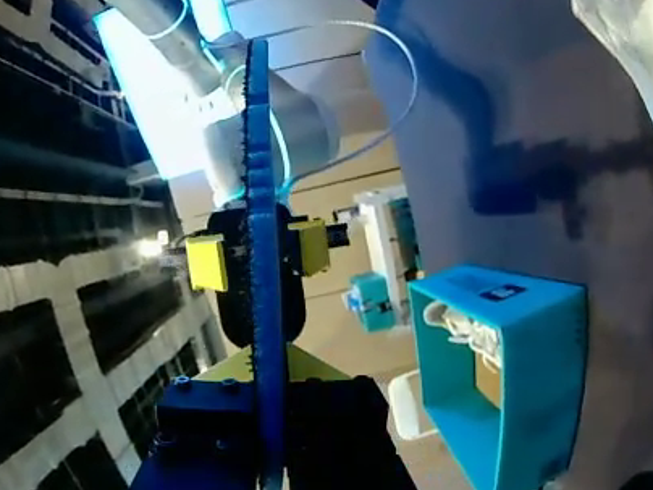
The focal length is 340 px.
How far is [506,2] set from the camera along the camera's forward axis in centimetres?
30.3

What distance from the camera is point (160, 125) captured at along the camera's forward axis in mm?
1576

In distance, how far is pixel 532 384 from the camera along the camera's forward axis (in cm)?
32.4

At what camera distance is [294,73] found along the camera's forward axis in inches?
78.64

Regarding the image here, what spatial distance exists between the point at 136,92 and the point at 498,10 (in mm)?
1666

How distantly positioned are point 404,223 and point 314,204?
647mm

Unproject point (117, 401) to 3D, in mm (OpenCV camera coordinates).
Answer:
(-2907, 2384, 3911)

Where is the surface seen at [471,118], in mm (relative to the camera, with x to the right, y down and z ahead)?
(251, -204, 514)

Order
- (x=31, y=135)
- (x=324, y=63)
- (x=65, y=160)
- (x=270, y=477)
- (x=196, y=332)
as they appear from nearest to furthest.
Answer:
1. (x=270, y=477)
2. (x=324, y=63)
3. (x=31, y=135)
4. (x=65, y=160)
5. (x=196, y=332)

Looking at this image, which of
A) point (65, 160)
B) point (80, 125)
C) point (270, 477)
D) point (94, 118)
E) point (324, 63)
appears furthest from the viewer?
point (94, 118)

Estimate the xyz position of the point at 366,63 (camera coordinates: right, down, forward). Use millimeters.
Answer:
(141, -563, 967)

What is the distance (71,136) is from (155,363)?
394.3cm

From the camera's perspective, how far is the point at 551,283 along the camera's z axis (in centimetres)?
38.4

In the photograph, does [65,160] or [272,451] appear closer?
[272,451]

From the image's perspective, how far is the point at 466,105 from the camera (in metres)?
0.52

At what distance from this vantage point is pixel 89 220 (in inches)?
163.92

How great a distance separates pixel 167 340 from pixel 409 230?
16.878 feet

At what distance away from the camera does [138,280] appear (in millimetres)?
5039

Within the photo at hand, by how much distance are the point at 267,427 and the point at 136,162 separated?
6.44 meters

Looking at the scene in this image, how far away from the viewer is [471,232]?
0.63m

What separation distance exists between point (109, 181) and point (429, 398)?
5.57m

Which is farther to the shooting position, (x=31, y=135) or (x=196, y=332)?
(x=196, y=332)

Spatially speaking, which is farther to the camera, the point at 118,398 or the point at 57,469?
the point at 118,398
